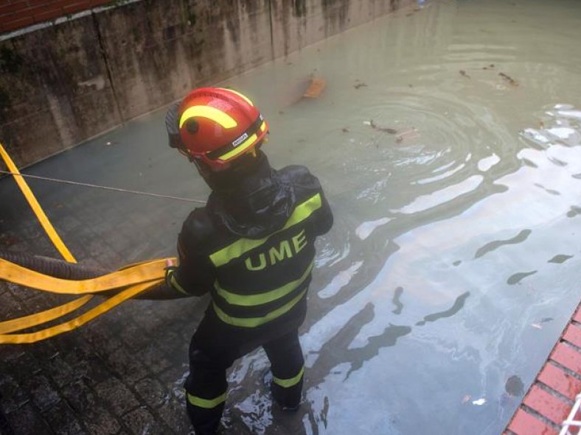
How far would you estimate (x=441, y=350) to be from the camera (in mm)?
3497

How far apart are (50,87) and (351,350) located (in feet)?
14.4

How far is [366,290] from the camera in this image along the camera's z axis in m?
4.00

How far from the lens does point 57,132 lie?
5806 millimetres

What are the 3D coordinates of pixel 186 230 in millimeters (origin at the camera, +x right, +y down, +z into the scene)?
(-451, 57, 2160)

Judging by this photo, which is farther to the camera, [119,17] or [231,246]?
[119,17]

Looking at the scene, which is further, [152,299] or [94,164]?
[94,164]

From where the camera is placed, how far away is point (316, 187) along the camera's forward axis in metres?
2.36

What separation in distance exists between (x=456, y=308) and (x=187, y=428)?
2139mm

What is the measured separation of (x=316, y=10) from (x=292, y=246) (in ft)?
24.0

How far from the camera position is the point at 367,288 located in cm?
401

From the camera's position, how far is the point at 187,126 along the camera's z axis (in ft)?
6.73

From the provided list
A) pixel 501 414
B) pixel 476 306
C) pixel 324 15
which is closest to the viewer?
pixel 501 414

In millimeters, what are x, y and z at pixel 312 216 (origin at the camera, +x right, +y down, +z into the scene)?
(108, -7, 2349)

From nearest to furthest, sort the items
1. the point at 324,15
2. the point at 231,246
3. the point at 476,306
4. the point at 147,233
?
the point at 231,246 < the point at 476,306 < the point at 147,233 < the point at 324,15

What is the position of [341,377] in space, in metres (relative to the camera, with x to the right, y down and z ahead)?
(0.34, 1.09, 3.35)

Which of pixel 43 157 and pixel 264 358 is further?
pixel 43 157

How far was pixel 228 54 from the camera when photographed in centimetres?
736

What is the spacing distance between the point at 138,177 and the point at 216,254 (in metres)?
3.64

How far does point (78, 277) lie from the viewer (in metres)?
3.36

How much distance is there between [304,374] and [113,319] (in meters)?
1.52

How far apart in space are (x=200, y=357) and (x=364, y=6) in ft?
28.2

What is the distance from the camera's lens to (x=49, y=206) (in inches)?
197
